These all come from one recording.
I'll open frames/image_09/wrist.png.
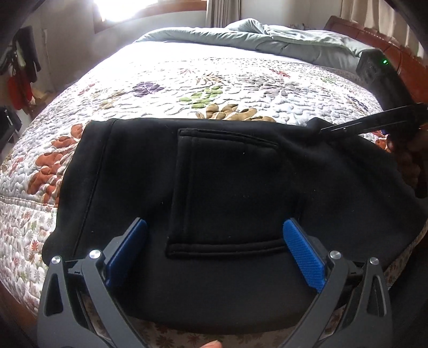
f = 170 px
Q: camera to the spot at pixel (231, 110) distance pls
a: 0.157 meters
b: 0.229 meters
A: b
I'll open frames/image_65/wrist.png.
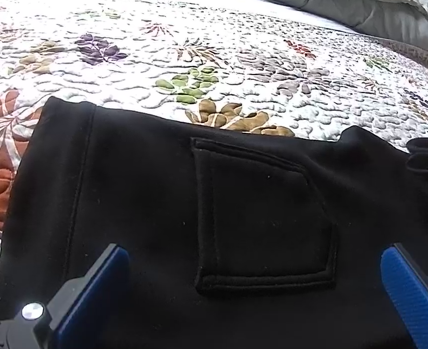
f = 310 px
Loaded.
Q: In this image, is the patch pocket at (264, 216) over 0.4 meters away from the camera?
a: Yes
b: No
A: b
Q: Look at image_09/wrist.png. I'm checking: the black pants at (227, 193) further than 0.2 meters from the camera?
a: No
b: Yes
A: a
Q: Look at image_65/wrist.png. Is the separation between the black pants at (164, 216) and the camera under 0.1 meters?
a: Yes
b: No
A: b
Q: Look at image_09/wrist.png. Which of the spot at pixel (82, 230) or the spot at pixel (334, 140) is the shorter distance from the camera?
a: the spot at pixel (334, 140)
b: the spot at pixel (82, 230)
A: b
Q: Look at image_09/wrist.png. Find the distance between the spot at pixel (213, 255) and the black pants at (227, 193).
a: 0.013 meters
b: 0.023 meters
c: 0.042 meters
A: c
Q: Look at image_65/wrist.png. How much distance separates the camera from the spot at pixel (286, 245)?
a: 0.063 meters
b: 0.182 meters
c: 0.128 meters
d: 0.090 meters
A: b
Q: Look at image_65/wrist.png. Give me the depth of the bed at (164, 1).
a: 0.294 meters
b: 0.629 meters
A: b
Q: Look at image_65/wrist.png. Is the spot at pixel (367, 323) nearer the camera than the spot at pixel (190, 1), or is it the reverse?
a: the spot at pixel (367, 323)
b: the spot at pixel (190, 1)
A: a
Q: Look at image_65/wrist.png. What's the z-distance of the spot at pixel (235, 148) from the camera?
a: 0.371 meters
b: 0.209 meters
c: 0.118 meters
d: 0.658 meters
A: b
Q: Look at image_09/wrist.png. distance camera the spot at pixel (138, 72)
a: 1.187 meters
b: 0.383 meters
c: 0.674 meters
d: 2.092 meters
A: b
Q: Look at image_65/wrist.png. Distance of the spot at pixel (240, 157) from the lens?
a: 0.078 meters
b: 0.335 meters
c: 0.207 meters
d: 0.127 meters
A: c
